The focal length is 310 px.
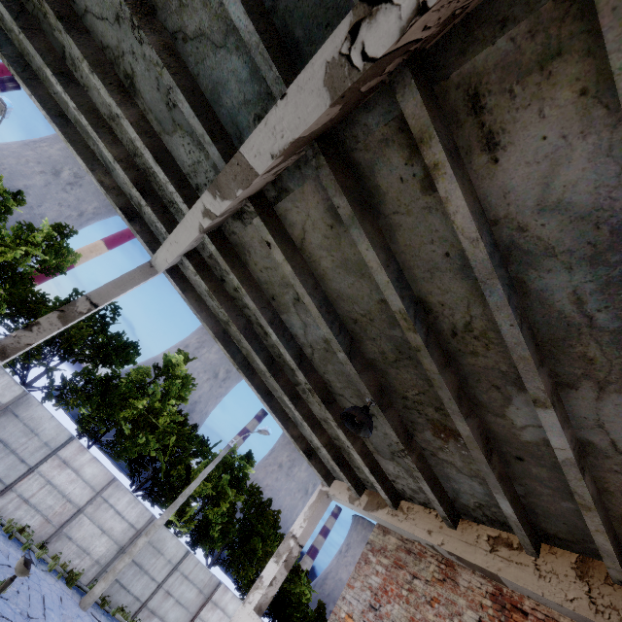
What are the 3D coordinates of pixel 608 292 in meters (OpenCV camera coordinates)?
(2.51, -0.16, 2.62)

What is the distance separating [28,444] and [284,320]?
1646 centimetres

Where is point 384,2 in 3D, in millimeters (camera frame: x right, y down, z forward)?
(408, -1714, 1728)

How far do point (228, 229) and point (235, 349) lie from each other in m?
3.05

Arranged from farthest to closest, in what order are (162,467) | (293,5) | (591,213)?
(162,467), (293,5), (591,213)

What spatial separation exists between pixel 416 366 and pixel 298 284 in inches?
78.9

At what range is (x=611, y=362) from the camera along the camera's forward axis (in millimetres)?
2910

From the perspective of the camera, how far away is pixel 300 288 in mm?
4324

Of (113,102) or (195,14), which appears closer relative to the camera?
(195,14)

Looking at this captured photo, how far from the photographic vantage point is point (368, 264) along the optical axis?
346cm

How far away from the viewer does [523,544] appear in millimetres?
4793

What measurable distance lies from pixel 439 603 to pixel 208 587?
1837cm

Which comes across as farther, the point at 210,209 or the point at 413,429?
the point at 413,429

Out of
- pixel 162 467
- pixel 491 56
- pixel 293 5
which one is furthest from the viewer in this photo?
pixel 162 467

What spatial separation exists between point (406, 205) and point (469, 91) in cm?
101

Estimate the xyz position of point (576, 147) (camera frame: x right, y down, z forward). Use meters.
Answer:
(1.91, -1.18, 2.24)

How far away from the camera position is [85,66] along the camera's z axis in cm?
423

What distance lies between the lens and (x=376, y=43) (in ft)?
6.09

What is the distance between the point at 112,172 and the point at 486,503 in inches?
352

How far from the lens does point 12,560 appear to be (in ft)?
39.0

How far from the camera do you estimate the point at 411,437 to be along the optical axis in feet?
17.3

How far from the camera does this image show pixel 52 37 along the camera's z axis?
4699 millimetres

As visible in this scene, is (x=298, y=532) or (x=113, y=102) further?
(x=298, y=532)
